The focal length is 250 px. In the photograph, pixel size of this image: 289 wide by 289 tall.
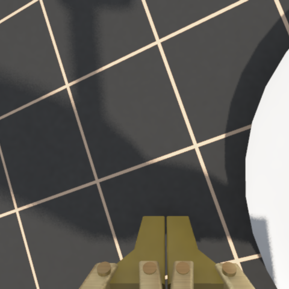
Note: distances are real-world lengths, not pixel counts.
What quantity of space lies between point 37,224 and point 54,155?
0.041m

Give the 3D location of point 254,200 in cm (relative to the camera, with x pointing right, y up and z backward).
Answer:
(4.3, -2.2, -9.6)

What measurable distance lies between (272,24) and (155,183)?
9.0cm

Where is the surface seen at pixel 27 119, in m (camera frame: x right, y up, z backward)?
(-0.067, 0.014, -0.151)

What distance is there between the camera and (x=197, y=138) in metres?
0.119

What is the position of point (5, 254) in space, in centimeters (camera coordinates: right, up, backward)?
(-8.2, -6.5, -15.4)

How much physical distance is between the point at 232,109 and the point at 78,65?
0.084m

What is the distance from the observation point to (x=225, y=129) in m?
0.115

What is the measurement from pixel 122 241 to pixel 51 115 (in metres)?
0.079

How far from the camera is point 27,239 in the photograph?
0.149m

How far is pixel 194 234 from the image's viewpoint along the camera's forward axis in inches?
4.68

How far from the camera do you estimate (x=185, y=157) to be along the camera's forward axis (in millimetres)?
121

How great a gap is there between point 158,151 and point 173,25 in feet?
0.205

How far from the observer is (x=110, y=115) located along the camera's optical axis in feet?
0.439

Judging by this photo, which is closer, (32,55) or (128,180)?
(128,180)

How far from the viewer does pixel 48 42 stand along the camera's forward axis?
0.147 m

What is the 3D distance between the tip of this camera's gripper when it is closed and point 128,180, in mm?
32

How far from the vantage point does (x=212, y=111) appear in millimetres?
117

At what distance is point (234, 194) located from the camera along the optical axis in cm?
11.3

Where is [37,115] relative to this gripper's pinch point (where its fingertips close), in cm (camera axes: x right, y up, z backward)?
(-7.0, 5.5, -3.6)

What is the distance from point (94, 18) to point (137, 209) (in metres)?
0.103
